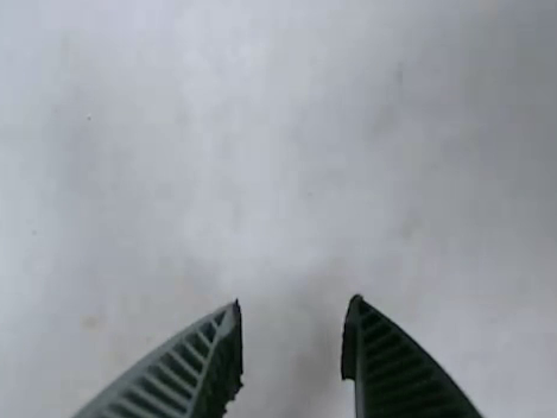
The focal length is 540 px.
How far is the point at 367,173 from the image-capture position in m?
0.161

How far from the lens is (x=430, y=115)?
0.159 m

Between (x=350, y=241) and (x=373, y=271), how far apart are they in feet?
0.036

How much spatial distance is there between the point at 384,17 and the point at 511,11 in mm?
37

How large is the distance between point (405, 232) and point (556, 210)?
3.9 cm

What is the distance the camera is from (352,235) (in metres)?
0.158

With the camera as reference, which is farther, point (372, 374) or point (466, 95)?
point (466, 95)

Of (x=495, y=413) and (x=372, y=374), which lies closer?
(x=372, y=374)

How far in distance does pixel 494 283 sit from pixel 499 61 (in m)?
0.064

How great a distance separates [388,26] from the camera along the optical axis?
16.9 centimetres

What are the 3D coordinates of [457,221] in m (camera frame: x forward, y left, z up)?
(0.151, -0.050, -0.003)

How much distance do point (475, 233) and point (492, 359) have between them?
0.110 ft

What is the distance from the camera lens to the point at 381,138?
0.162 metres

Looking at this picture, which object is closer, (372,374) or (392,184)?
(372,374)

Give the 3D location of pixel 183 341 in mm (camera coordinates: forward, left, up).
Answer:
(113, 20, -28)

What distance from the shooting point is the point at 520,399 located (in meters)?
0.137

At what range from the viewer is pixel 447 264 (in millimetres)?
149

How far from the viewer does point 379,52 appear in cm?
16.8

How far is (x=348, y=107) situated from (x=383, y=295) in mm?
58

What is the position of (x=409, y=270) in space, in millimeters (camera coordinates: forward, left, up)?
(151, -37, -17)

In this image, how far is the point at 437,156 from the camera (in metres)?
0.156
